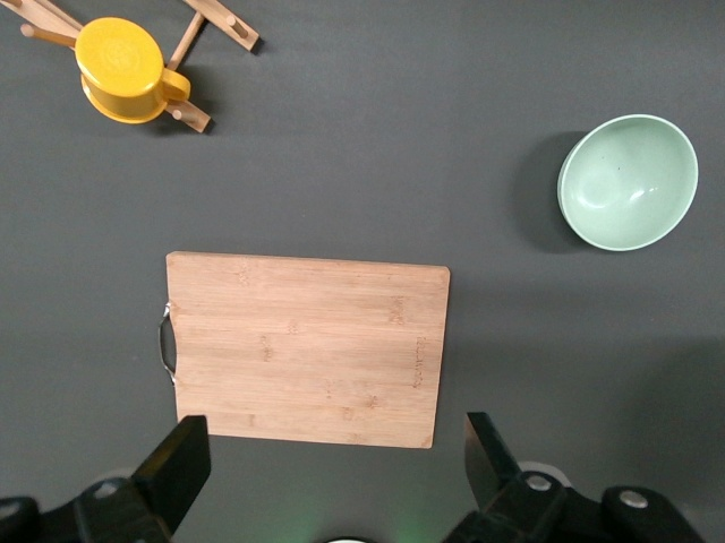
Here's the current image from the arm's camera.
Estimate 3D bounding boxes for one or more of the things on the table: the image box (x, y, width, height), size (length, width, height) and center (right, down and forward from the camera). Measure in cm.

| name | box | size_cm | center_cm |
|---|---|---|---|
| light green bowl | [558, 114, 140, 137] | [12.7, 12.4, 5.1] | [27.3, -9.1, 46.1] |

